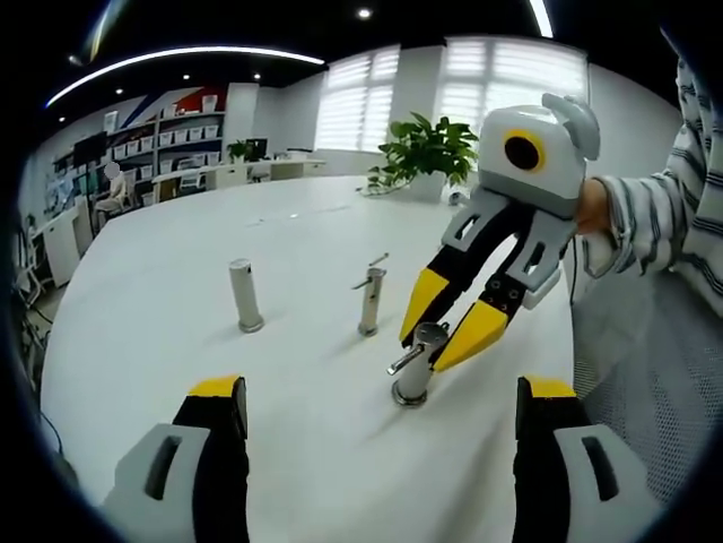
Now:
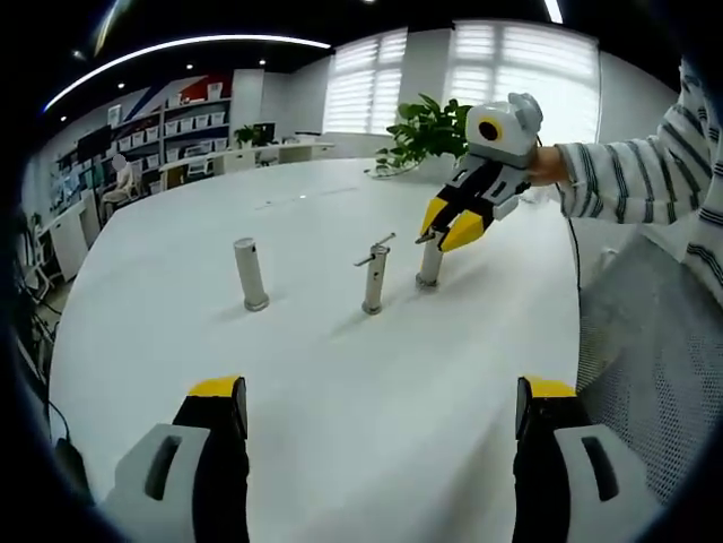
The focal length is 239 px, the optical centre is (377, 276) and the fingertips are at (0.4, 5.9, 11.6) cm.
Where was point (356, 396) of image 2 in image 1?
[355, 417]
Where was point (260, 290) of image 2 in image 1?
[255, 311]
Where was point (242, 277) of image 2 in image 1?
[236, 298]
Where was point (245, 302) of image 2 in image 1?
[240, 323]
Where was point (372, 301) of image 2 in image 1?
[368, 323]
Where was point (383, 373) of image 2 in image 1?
[381, 395]
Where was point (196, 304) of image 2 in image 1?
[189, 323]
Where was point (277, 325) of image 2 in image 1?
[273, 346]
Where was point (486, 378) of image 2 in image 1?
[484, 392]
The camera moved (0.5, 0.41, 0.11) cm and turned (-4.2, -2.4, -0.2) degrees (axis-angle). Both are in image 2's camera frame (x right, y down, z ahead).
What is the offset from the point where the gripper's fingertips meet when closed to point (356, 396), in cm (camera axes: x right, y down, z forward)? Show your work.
Same point in image 1: (355, 417)
Lens distortion: too large to triangulate
Estimated depth ~ 14.7 cm
Right of the camera ~ -1.4 cm
Down from the camera ~ 8.1 cm
Offset = (right, down, depth) - fingertips = (-1.4, 8.1, 14.7) - (0.4, 5.9, 11.6) = (-1.8, 2.2, 3.1) cm
Is that point where the fingertips would close? no
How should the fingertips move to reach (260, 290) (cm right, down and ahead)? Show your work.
Same point in image 1: (255, 311)
Lens distortion: small
Without the rotation = (255, 311) rotated by (4.2, 2.4, 0.2) degrees = (268, 292)
Parallax in x = 268 - 260 = 8 px, too small to triangulate
Estimated depth ~ 20.0 cm
Right of the camera ~ -10.7 cm
Down from the camera ~ 1.3 cm
Offset = (right, down, depth) - fingertips = (-10.7, 1.3, 20.0) - (0.4, 5.9, 11.6) = (-11.1, -4.6, 8.4) cm
Is that point where the fingertips would close? no
